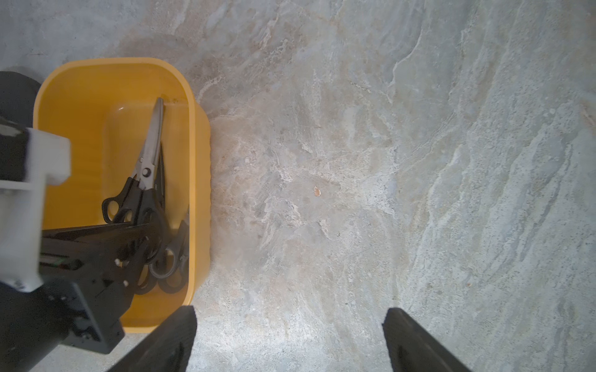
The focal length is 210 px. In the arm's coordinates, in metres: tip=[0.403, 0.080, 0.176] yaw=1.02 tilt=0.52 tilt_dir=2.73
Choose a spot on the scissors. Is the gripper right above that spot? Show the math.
Scissors: at (139, 200)
Going straight down, the gripper lands at: (300, 248)
Offset right in the picture ~ -0.196 m
Offset up in the picture ~ 0.054 m
Picture right, in the arm's axes = (cos(yaw), sin(yaw)) = (cos(1.02), sin(1.02)) = (0.523, 0.852)
Picture up, in the arm's axes = (-sin(yaw), cos(yaw)) = (-0.852, 0.523)
Move = offset right * picture right + offset up * picture up = -0.196 * (0.523, 0.852) + 0.054 * (-0.852, 0.523) = (-0.149, -0.139) m
Target = tip + move = (0.403, 0.080) + (-0.149, -0.139) = (0.254, -0.059) m
Distance to move = sqrt((-0.149)**2 + (-0.139)**2) = 0.204 m
Lined up (within 0.02 m)? 0.204 >= 0.02, so no
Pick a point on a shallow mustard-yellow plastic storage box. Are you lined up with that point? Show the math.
Shallow mustard-yellow plastic storage box: at (96, 97)
Going straight down, the gripper lands at: (300, 248)
Offset right in the picture ~ -0.236 m
Offset up in the picture ~ 0.165 m
Picture right, in the arm's axes = (cos(yaw), sin(yaw)) = (cos(1.02), sin(1.02)) = (0.523, 0.852)
Picture up, in the arm's axes = (-sin(yaw), cos(yaw)) = (-0.852, 0.523)
Move = offset right * picture right + offset up * picture up = -0.236 * (0.523, 0.852) + 0.165 * (-0.852, 0.523) = (-0.264, -0.115) m
Target = tip + move = (0.403, 0.080) + (-0.264, -0.115) = (0.139, -0.035) m
Distance to move = sqrt((-0.264)**2 + (-0.115)**2) = 0.288 m
Lined up (within 0.02 m)? 0.288 >= 0.02, so no
